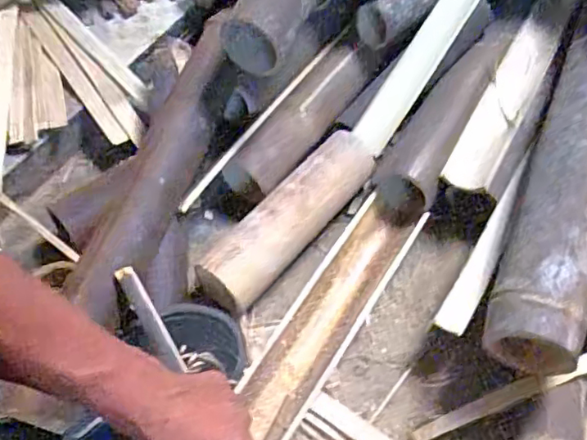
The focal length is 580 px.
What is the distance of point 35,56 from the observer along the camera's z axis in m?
0.68

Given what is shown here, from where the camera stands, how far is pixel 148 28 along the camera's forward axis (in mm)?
774

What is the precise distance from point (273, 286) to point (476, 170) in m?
0.27

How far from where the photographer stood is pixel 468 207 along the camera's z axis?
67.5cm

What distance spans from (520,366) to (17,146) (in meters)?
0.58

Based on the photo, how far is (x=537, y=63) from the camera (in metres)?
0.74

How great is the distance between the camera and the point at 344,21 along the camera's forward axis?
73.4 cm

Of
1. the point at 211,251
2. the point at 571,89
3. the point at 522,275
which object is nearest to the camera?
the point at 522,275

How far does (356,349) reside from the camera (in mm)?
629

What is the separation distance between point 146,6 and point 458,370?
60.4 centimetres

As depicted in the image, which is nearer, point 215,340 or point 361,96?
point 215,340

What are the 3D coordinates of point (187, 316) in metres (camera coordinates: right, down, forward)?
(-0.103, 0.094, 0.567)

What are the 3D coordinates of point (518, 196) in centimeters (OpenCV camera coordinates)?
(25.0, -2.6, 65.2)

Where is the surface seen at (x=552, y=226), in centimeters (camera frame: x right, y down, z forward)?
(25.0, 0.7, 56.7)

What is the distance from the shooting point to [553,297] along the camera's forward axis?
516mm

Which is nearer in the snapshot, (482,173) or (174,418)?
(174,418)

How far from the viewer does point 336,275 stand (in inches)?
25.74

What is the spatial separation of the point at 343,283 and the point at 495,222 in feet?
0.60

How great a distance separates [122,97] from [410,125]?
14.09 inches

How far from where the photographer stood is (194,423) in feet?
1.49

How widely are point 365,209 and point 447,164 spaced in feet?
0.35

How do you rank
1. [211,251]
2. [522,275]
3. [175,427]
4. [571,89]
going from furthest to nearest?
[571,89] > [211,251] > [522,275] > [175,427]

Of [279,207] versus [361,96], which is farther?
[361,96]
